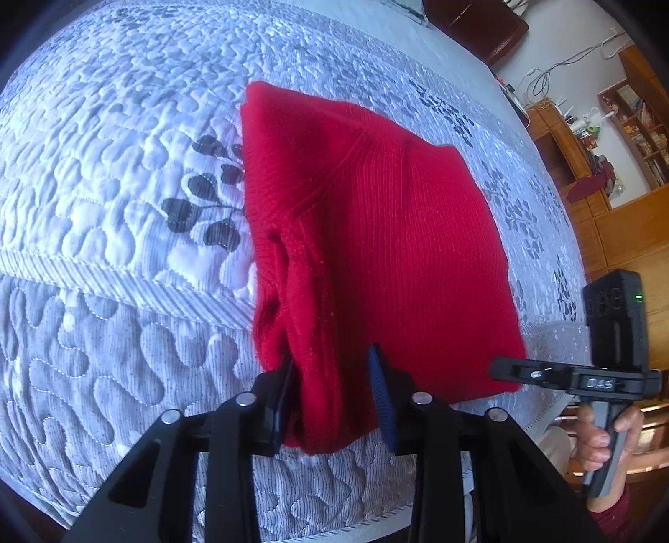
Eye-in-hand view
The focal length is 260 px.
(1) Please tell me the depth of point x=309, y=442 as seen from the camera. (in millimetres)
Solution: The camera is 99mm from point x=309, y=442.
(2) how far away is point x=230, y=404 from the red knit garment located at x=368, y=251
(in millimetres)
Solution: 115mm or so.
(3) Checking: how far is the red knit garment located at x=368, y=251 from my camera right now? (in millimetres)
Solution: I'd say 154mm.
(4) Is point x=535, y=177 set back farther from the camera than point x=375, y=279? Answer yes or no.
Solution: Yes
